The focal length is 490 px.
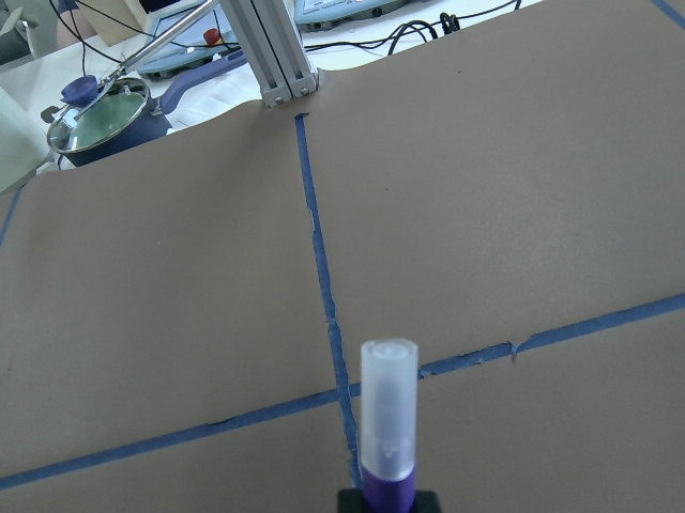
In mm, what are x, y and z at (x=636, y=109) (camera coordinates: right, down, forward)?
(261, -130, 441)

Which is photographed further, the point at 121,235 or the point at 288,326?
the point at 121,235

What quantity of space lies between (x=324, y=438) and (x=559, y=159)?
0.31 m

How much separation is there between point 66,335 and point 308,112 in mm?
350

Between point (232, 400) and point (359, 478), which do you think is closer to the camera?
point (359, 478)

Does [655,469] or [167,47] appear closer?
[655,469]

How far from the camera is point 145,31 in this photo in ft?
3.52

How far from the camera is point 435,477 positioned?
314 millimetres

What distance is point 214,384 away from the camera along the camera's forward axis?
40.3 centimetres

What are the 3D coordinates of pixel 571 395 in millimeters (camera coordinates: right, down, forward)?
(147, 91, 319)

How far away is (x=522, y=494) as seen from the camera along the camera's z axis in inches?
11.60

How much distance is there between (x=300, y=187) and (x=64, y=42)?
1.02 meters

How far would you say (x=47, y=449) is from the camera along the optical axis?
0.41 m

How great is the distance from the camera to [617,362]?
32.2cm

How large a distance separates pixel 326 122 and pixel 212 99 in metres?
0.36

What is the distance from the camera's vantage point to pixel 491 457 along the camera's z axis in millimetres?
311

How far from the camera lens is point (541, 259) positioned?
0.38m

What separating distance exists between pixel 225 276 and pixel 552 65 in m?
0.39

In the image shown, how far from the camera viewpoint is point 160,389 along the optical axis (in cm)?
41.6

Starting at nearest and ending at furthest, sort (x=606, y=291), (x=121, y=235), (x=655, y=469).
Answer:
(x=655, y=469) → (x=606, y=291) → (x=121, y=235)

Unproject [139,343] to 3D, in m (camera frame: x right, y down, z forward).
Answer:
(-0.186, 0.081, 0.452)

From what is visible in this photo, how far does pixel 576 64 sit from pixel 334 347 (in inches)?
14.72

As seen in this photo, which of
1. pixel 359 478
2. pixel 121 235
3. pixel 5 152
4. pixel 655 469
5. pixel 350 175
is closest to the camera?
pixel 655 469
